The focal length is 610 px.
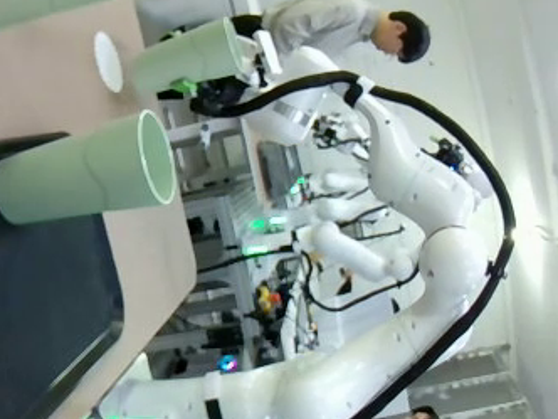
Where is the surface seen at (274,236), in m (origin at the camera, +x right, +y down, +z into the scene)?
(-0.017, 0.116, 2.662)

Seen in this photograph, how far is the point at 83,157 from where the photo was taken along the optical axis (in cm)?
50.8

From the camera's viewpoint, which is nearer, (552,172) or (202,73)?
(202,73)

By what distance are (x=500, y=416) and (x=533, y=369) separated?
1.521 ft

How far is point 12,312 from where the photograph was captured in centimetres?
52.8

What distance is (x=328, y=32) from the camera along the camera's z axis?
2.522 meters

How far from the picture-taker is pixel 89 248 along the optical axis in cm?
72.1

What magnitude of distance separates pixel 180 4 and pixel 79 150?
3.807 meters

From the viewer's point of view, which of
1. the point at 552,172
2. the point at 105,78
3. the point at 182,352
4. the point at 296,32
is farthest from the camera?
the point at 552,172

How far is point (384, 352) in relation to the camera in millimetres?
970

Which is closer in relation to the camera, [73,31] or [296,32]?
[73,31]

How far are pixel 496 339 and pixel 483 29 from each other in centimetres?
265.8

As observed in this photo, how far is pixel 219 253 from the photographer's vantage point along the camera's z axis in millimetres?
2509

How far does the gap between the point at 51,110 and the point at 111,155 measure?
23.7 centimetres

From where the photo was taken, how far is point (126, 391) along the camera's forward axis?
1.023 m

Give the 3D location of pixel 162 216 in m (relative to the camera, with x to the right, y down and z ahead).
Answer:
(-0.198, 0.011, 1.033)

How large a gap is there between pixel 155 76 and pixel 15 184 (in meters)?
0.446

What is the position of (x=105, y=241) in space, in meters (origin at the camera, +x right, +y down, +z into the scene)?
(-0.218, 0.039, 0.747)

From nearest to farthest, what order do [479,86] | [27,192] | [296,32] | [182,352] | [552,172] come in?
[27,192]
[296,32]
[182,352]
[552,172]
[479,86]

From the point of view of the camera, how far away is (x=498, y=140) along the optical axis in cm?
480.9

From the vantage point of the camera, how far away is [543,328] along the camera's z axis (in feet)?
14.271

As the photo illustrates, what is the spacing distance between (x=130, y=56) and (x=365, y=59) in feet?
14.388

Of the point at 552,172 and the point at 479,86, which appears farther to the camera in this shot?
the point at 479,86
